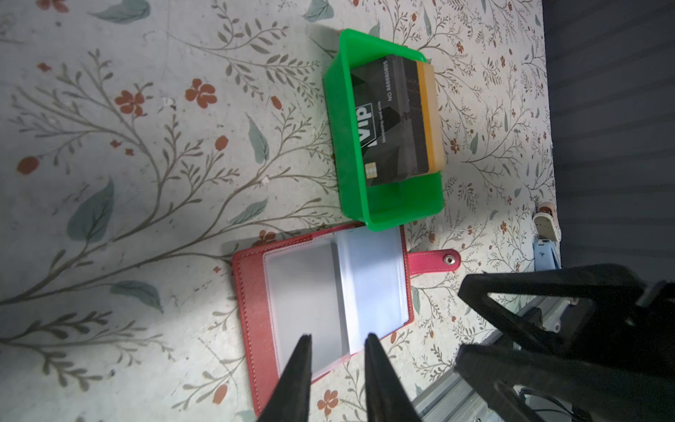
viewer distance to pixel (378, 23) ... 23.4 cm
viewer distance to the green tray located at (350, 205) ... 18.8 cm
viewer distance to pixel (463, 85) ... 31.8 cm
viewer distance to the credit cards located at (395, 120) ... 17.9 cm
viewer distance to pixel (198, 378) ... 14.3 cm
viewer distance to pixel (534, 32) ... 46.9 cm
